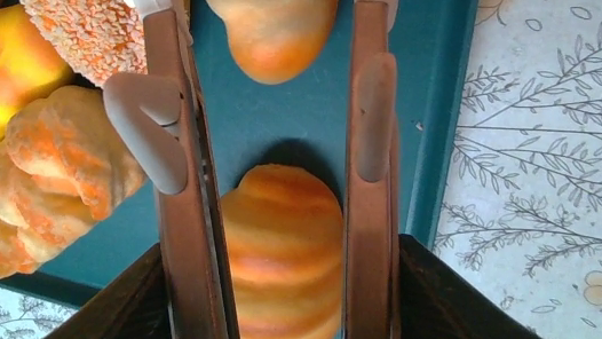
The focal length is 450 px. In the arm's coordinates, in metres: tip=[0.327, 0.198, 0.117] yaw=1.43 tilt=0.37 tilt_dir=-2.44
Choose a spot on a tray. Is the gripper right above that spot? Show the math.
Tray: pixel (291, 123)
Where the gripper would land: (345, 133)
Offset right in the picture ≈ -0.024 m
Offset up in the picture ≈ 0.003 m
Picture right, in the arm's axes = (cos(yaw), sin(yaw)) = (cos(1.43), sin(1.43)) = (0.140, 0.990)
Picture up, in the arm's axes = (-sin(yaw), cos(yaw)) = (-0.990, 0.140)
Move = offset right · picture right + offset up · picture up = -0.024 · (0.140, 0.990) + 0.003 · (-0.990, 0.140) = (-0.006, -0.023) m
New position = tip + move = (0.327, 0.198) + (-0.006, -0.023) = (0.321, 0.175) m
Length of the move = √((-0.006)² + (-0.023)²) = 0.024 m
Lined up (within 0.02 m)? 0.024 ≥ 0.02, so no
